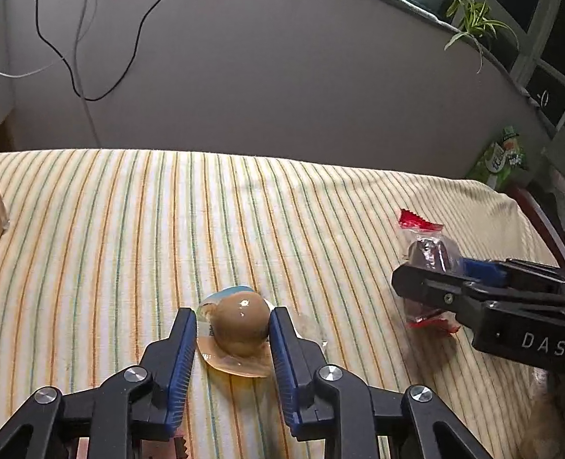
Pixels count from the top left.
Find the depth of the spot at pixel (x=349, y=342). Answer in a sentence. The camera sees the spot at pixel (x=349, y=342) at a depth of 14.4 centimeters.
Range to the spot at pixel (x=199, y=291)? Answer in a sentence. The image puts the spot at pixel (x=199, y=291) at a depth of 13.5 centimeters.
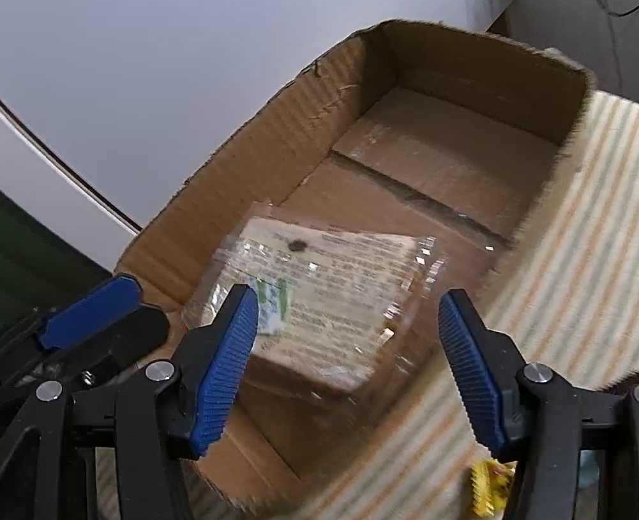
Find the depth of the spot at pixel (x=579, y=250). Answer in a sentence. The camera sees the spot at pixel (x=579, y=250) at a depth of 17.8 centimeters.
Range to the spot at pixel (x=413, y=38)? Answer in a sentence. The image puts the spot at pixel (x=413, y=38) at a depth of 23.2 centimeters.
